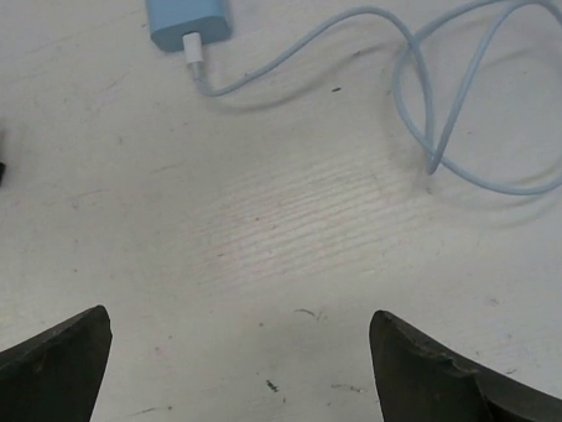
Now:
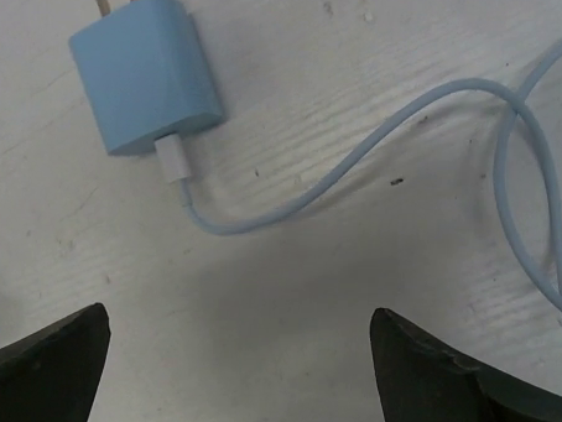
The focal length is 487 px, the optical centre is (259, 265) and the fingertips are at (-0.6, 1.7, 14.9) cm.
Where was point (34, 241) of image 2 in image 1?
[67, 107]
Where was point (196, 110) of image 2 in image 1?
[215, 13]
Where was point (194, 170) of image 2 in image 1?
[206, 62]
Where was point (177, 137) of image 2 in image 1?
[200, 35]
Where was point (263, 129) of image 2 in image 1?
[255, 49]
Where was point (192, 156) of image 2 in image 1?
[204, 58]
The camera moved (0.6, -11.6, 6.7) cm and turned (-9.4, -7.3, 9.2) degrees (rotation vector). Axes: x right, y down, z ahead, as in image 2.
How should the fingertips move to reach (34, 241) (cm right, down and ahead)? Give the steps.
Match in image 1: (67, 107)
Lens distortion: small
Without the rotation = (67, 107) rotated by (9.4, 7.3, -9.2) degrees = (97, 52)
Disparity in y = 52 − 241 = -189 px
Pixels from centre = 52 − 265 = -213 px
Depth = (focal length × move down − pixels from centre × move ahead) ÷ disparity = (487 × (-11.6) − (-213) × 6.7) ÷ (-189) = (-5649.2 − (-1427.1)) ÷ (-189) = -4222.1 ÷ (-189) = 22.3 cm
Right of the camera = (x − centre x) × depth ÷ focal length = (34 − 259) × 22.3 ÷ 487 = -10.3 cm
Down from the camera = (y − centre y) × depth ÷ focal length = (241 − 265) × 22.3 ÷ 487 = -1.1 cm
Offset = (right, down, depth) − fingertips = (-10.3, -1.1, 22.3) − (-0.6, 1.7, 14.9) = (-9.7, -2.8, 7.4) cm
Would closing now pinch that exact spot? no
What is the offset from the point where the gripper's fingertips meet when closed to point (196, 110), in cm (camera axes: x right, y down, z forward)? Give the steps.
Match in image 1: (215, 13)
Lens distortion: small
Without the rotation = (215, 13) rotated by (9.4, 7.3, -9.2) degrees = (225, -89)
Disparity in y = -89 − 110 = -199 px
Pixels from centre = -89 − 265 = -354 px
Depth = (focal length × move down − pixels from centre × move ahead) ÷ disparity = (487 × (-11.6) − (-354) × 6.7) ÷ (-199) = (-5649.2 − (-2371.8)) ÷ (-199) = -3277.4 ÷ (-199) = 16.5 cm
Right of the camera = (x − centre x) × depth ÷ focal length = (196 − 259) × 16.5 ÷ 487 = -2.1 cm
Down from the camera = (y − centre y) × depth ÷ focal length = (110 − 265) × 16.5 ÷ 487 = -5.3 cm
Offset = (right, down, depth) − fingertips = (-2.1, -5.3, 16.5) − (-0.6, 1.7, 14.9) = (-1.5, -7.0, 1.6) cm
Would closing now pinch that exact spot? no
